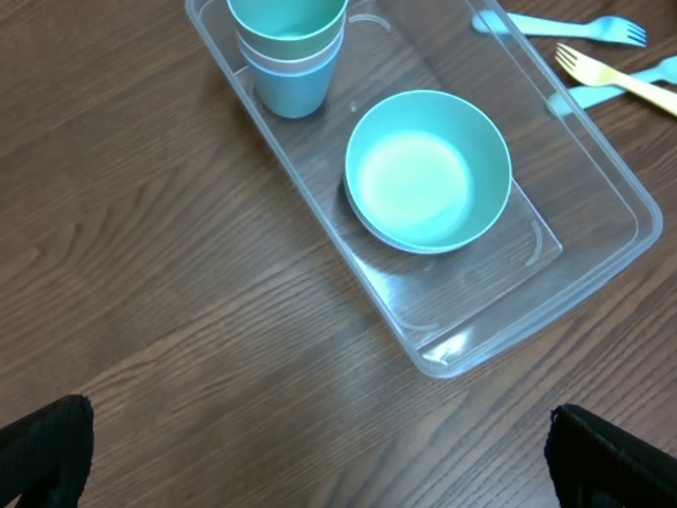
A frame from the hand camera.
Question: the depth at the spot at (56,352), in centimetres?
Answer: 36.3 centimetres from the camera.

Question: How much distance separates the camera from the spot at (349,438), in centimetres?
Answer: Depth: 35.8 centimetres.

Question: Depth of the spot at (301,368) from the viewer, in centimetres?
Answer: I'd estimate 36.7 centimetres.

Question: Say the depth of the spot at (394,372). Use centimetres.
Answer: That's 36.9 centimetres.

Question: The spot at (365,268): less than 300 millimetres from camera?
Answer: no

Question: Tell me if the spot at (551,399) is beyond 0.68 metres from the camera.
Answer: no

